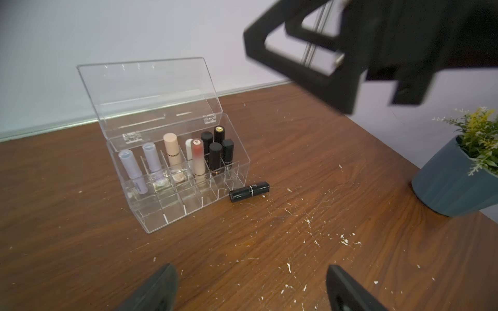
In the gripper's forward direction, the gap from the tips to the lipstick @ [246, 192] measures 20.3 cm.
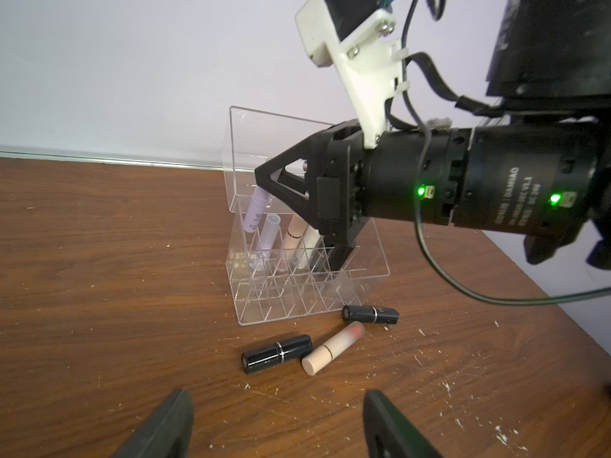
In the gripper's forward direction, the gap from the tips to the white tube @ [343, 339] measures 16.0 cm.
